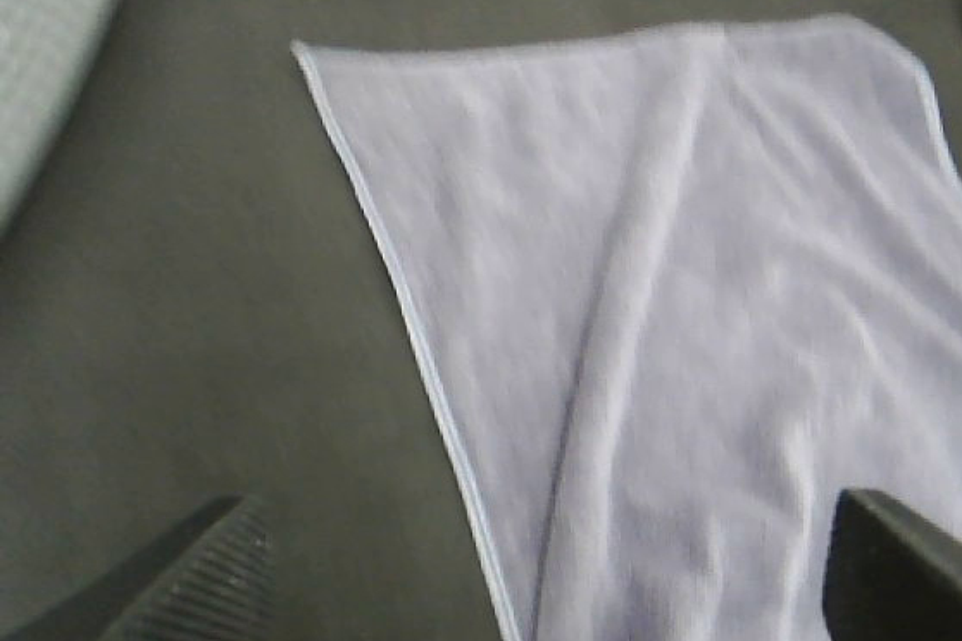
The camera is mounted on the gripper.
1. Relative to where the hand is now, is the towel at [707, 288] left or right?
right
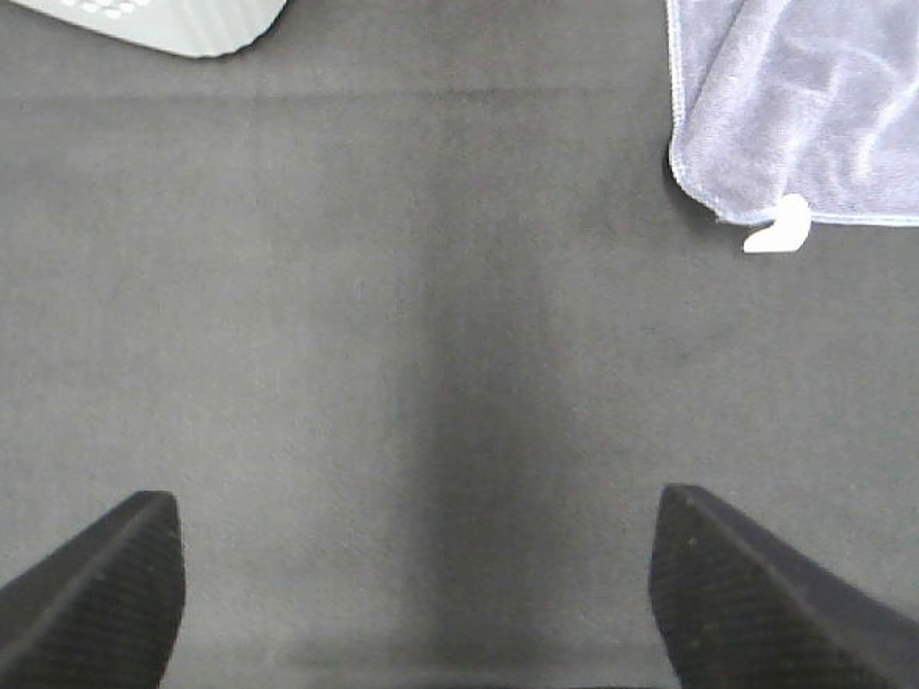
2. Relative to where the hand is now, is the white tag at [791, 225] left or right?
right
